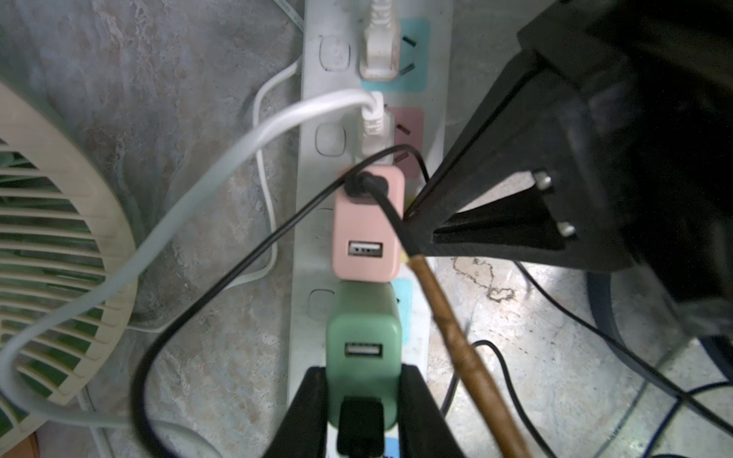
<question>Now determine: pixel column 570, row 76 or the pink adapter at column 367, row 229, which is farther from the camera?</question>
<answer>The pink adapter at column 367, row 229.</answer>
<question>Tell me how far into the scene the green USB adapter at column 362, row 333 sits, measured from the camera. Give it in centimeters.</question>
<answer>About 7.5 cm.</answer>
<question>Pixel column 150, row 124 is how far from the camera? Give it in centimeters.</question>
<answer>About 17.1 cm.</answer>
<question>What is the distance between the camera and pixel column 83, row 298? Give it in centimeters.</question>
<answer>About 12.4 cm.</answer>
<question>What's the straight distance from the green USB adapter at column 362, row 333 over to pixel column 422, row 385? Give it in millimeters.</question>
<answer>About 21 mm.</answer>
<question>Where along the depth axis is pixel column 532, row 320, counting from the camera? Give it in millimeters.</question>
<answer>About 163 mm.</answer>
